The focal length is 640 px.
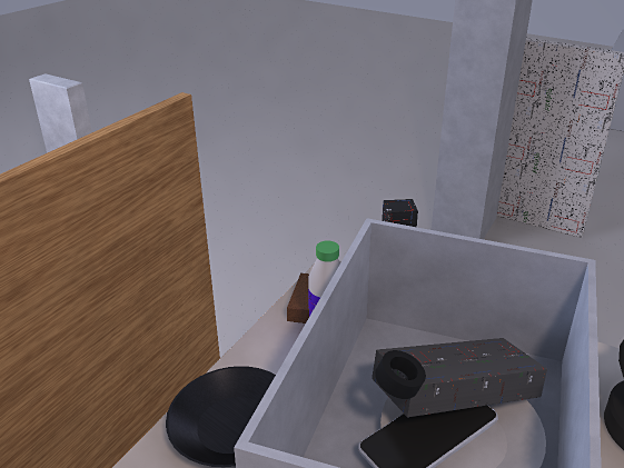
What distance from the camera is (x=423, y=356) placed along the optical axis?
752 millimetres

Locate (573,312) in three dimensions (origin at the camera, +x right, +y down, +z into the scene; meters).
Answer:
(0.344, 0.104, 0.818)

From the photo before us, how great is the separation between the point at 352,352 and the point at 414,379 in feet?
0.763

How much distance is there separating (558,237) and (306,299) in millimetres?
1708

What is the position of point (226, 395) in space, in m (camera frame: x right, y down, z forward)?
(-0.107, 0.204, 0.823)

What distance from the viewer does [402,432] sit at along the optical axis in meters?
0.728

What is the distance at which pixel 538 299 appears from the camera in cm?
82.6

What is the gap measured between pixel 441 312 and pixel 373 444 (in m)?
0.242

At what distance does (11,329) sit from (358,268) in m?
0.478

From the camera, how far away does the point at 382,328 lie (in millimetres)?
929

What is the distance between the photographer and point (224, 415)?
2.620 ft

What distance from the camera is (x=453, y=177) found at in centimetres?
222.5

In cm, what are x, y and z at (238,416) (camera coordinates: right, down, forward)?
(-8.8, 22.3, 79.6)

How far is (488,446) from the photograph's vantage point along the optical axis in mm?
744

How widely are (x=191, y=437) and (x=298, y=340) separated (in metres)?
0.207

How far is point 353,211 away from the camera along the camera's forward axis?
2541mm

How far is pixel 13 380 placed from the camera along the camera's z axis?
0.931 m
